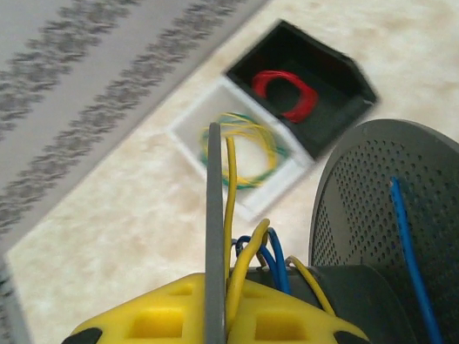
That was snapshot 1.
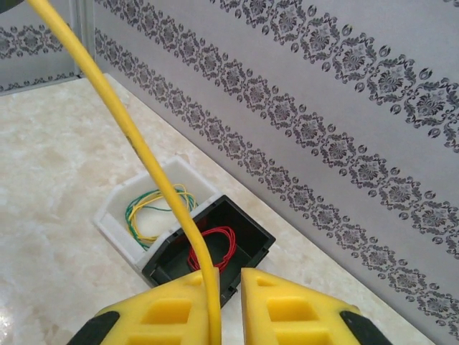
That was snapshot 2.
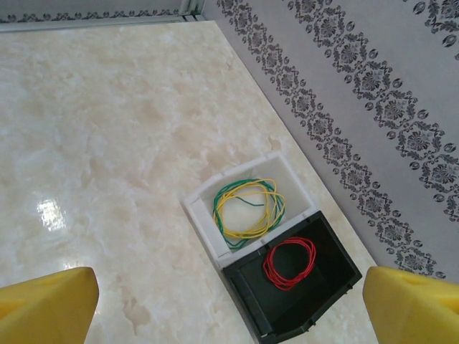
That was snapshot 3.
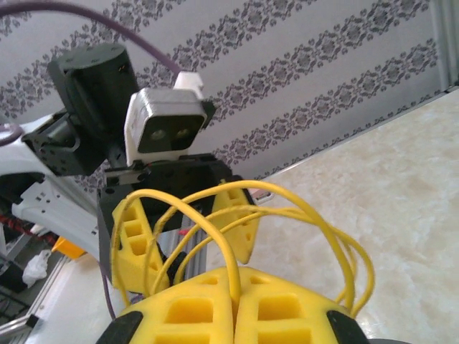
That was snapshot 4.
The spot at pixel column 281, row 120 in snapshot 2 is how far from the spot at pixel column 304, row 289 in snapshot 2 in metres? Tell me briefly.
About 0.472 meters, straight-line.
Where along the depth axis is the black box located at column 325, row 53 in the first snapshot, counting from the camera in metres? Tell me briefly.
Close to 0.459 meters.
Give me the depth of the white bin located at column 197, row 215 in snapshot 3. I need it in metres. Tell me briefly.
About 0.426 meters from the camera.
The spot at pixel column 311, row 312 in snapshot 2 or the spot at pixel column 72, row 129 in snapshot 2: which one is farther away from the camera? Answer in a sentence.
The spot at pixel column 72, row 129 in snapshot 2 is deeper.
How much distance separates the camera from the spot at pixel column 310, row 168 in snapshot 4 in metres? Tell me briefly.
Approximately 0.671 meters.
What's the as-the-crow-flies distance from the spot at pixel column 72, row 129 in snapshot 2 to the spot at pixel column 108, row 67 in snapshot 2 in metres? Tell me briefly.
I'd say 0.257 meters.
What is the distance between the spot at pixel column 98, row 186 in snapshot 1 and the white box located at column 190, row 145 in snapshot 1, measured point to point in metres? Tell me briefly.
My estimate is 0.216 meters.
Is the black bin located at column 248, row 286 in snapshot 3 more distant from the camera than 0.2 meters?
Yes
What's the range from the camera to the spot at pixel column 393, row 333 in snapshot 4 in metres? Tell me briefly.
I'd estimate 0.344 meters.
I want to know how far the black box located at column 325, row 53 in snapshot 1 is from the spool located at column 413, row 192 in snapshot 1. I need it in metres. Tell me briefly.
Just about 0.382 meters.
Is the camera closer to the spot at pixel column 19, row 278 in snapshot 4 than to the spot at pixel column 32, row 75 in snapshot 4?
No
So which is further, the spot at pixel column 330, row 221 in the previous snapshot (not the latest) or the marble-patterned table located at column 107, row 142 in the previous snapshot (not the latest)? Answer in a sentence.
The spot at pixel column 330, row 221 in the previous snapshot (not the latest) is the farther one.
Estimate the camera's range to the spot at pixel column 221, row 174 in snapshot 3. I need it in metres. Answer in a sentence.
The camera is 0.423 meters from the spot at pixel column 221, row 174 in snapshot 3.
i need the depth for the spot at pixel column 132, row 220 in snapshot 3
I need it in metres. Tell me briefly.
Depth: 0.422 meters.
